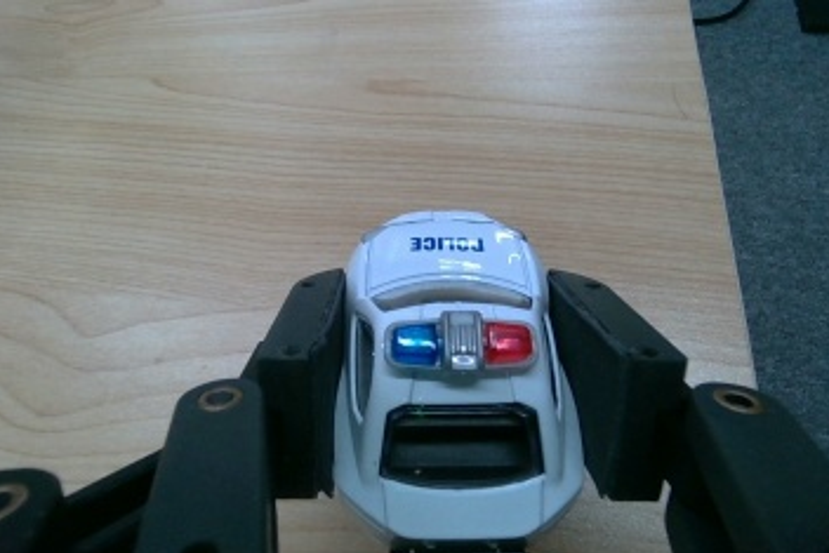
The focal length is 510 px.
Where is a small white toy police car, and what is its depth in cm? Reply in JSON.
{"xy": [460, 452], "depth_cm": 7.6}
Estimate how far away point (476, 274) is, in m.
0.089
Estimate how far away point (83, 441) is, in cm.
14.1
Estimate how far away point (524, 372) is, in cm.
8.1
